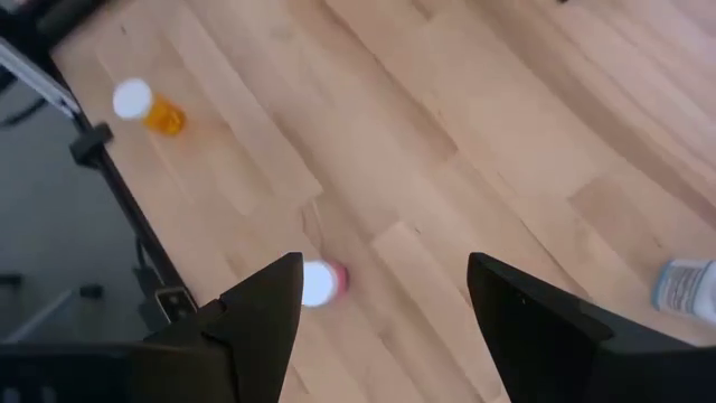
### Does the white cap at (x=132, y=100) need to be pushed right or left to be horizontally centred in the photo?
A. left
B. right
B

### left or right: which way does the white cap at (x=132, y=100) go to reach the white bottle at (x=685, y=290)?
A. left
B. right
B

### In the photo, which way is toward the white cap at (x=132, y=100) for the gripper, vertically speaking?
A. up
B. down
A

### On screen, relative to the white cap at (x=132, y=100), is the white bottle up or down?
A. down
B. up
A

